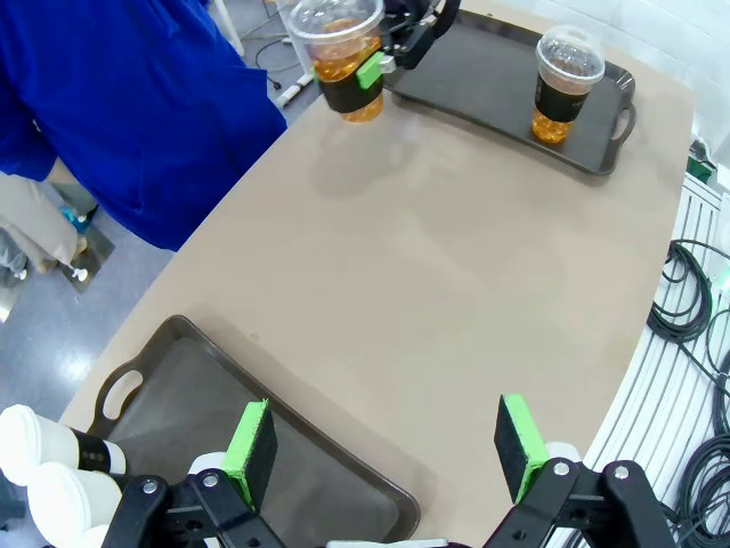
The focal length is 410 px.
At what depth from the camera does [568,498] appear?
8.5cm

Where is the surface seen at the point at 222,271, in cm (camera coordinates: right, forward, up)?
(-19.2, 54.2, 1.2)

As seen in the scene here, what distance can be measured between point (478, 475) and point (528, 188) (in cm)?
37.2

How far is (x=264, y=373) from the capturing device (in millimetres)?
477

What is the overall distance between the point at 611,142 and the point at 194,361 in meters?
0.674

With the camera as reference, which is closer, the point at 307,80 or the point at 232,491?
the point at 232,491

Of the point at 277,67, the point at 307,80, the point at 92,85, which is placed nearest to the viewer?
the point at 92,85

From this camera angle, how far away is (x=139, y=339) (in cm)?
51.8

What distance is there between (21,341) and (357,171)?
6.755 feet

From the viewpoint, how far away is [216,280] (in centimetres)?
53.7

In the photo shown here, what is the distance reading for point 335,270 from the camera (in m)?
0.518

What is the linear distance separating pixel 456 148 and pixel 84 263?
6.058ft

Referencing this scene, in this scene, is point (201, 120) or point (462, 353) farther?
point (201, 120)

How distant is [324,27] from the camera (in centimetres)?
33.5

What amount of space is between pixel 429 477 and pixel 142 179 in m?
0.603

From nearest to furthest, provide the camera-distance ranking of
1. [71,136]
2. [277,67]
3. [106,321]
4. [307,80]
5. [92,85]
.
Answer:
[92,85]
[71,136]
[106,321]
[307,80]
[277,67]

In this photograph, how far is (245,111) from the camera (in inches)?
25.33

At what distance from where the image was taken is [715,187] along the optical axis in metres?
0.742

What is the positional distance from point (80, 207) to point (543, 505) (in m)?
2.210

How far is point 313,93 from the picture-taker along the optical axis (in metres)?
1.941

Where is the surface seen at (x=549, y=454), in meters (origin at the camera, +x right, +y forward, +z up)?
(0.051, 0.099, -0.048)

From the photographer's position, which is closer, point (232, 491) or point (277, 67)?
point (232, 491)

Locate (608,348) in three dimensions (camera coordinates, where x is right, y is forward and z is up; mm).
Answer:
(292, 431, -82)
